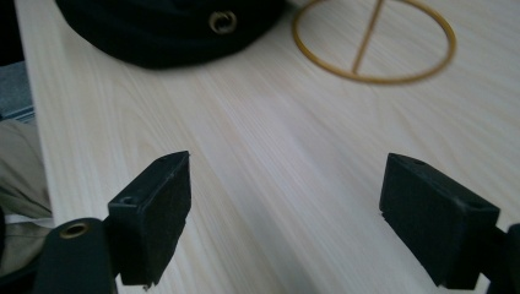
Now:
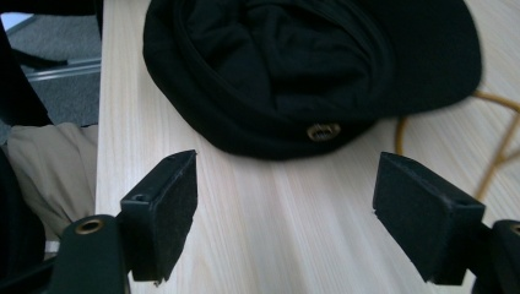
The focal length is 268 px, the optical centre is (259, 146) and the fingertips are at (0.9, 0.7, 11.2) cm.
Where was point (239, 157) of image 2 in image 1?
[164, 70]
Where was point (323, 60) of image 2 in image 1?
out of view
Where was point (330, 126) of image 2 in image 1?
[226, 14]
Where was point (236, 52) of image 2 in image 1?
out of view
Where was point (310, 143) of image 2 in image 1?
[218, 38]
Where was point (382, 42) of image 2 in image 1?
out of view
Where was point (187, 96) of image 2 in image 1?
[102, 25]
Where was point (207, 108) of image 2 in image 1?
[123, 29]
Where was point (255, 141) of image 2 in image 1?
[171, 46]
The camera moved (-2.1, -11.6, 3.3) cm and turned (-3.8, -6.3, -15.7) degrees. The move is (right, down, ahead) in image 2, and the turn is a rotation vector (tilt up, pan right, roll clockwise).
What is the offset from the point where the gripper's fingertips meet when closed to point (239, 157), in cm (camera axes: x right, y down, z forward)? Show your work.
In image 1: (164, 70)
Lens distortion: small
With the camera's turn undone = (164, 70) rotated by (3.8, 6.3, 15.7) degrees = (220, 34)
Disparity in y = 34 - 157 = -123 px
Pixels from centre = 34 - 146 = -112 px
Depth = (focal length · move down - pixels from centre · move ahead) / disparity = (268 · (-11.6) - (-112) · 3.3) / (-123) = (-3108.8 - (-369.6)) / (-123) = -2739.2 / (-123) = 22.3 cm
Right of the camera = (x - centre x) · depth / focal length = (239 - 259) · 22.3 / 268 = -1.7 cm
Down from the camera = (y - centre y) · depth / focal length = (157 - 146) · 22.3 / 268 = 0.9 cm
From the fingertips = (right, down, depth) - fingertips = (-1.7, 0.9, 22.3) - (0.9, 0.7, 11.2) = (-2.6, 0.2, 11.1) cm
Between the fingers? no
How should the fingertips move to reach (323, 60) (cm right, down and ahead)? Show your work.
In image 1: out of view, so can't triangulate
Depth by eye ≈ 23.3 cm
Right of the camera = (x - centre x) · depth / focal length = (323 - 259) · 23.3 / 268 = 5.6 cm
Down from the camera = (y - centre y) · depth / focal length = (60 - 146) · 23.3 / 268 = -7.5 cm
From the fingertips = (right, down, depth) - fingertips = (5.6, -7.5, 23.3) - (0.9, 0.7, 11.2) = (4.7, -8.2, 12.1) cm
Between the fingers? no
